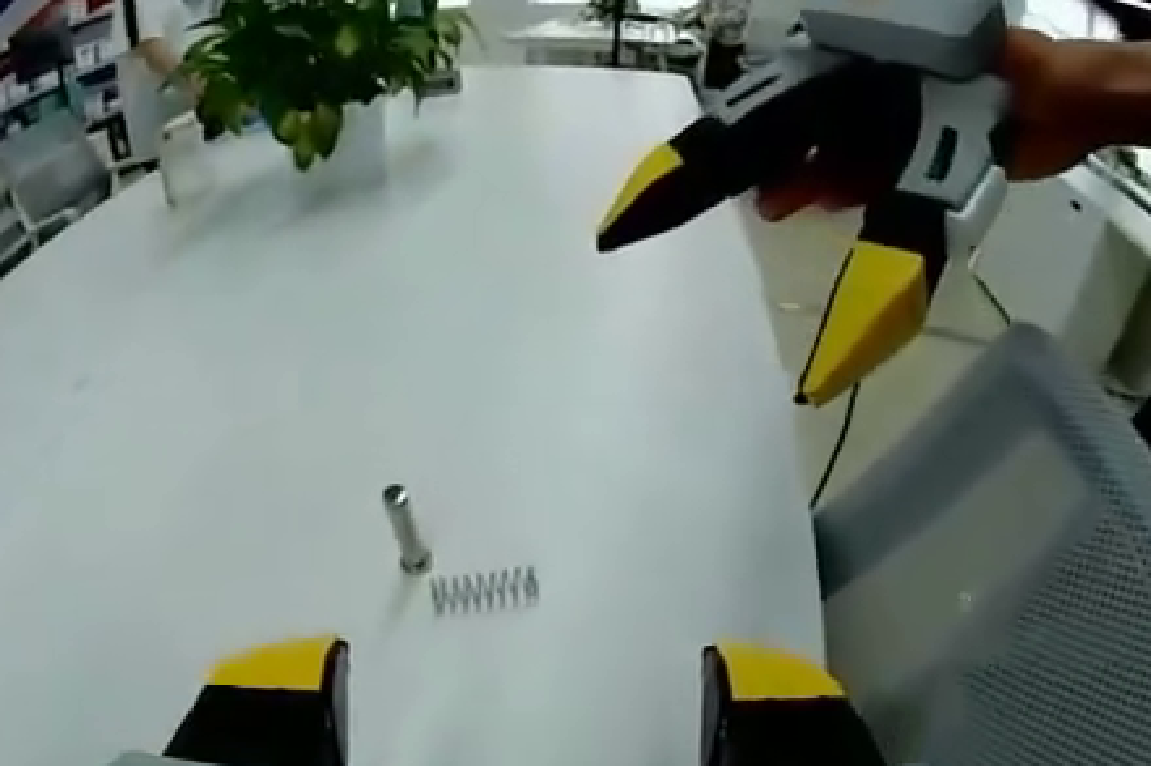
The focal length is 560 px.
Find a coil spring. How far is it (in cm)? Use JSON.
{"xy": [477, 592], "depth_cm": 26.4}
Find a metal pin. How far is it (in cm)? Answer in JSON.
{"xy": [412, 552], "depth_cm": 26.5}
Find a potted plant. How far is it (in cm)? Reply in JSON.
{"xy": [291, 56], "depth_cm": 51.8}
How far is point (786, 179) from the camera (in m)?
0.20
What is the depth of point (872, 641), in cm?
24.9
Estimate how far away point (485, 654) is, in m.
0.24
